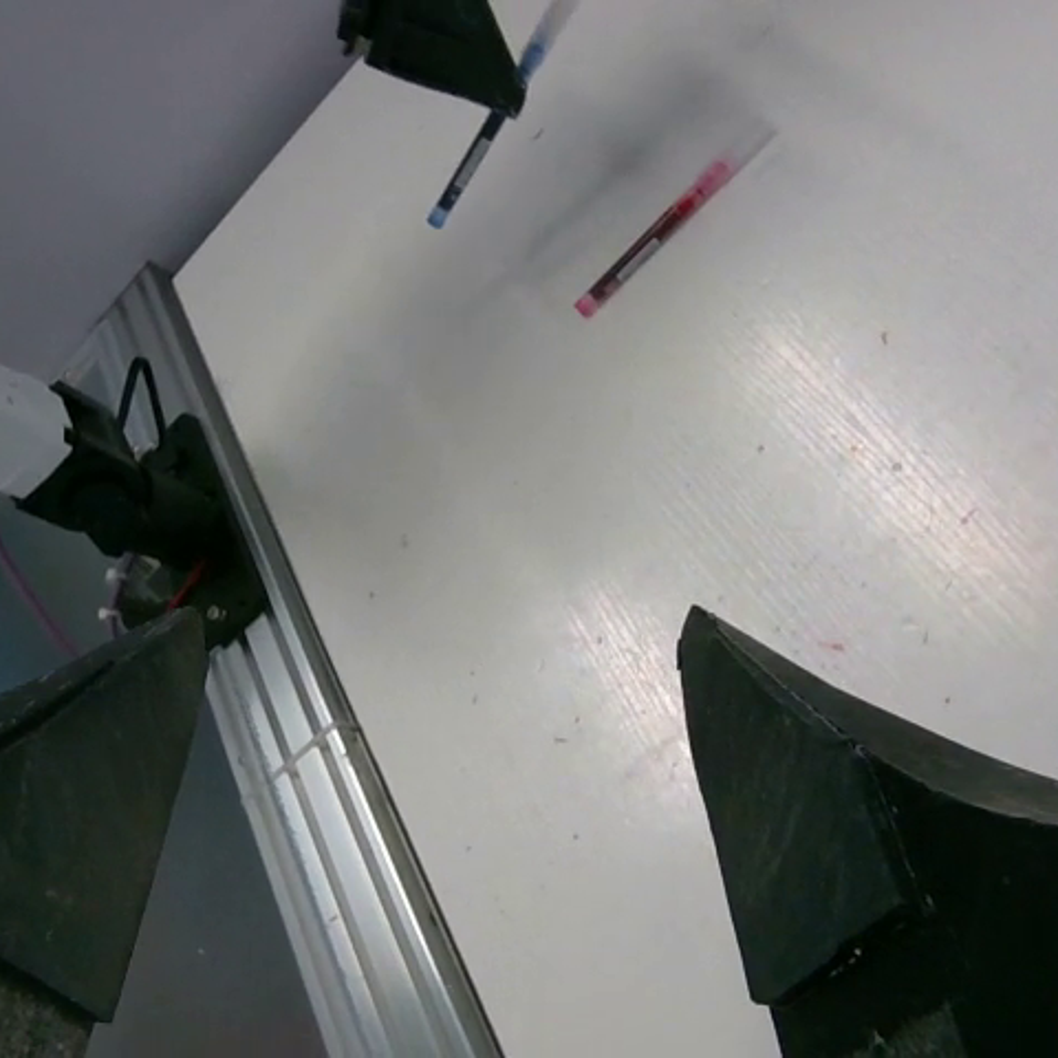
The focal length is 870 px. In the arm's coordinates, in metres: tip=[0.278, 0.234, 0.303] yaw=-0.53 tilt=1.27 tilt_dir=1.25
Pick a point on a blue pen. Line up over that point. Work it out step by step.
Blue pen: pixel (499, 120)
Spot straight below the gripper: (832, 752)
Error right in the picture ≈ -0.109 m
Error up in the picture ≈ 0.328 m
Picture right, in the arm's axes = (cos(yaw), sin(yaw)) = (cos(-0.53), sin(-0.53)) = (0.863, -0.506)
Picture up, in the arm's axes = (-sin(yaw), cos(yaw)) = (0.506, 0.863)
Move = error right × picture right + error up × picture up = -0.109 × (0.863, -0.506) + 0.328 × (0.506, 0.863) = (0.072, 0.338) m
Goal = tip + move = (0.278, 0.234) + (0.072, 0.338) = (0.350, 0.572) m
Length of the move = √(0.072² + 0.338²) = 0.346 m
Lined up before the move (within 0.02 m)? 0.346 ≥ 0.02, so no
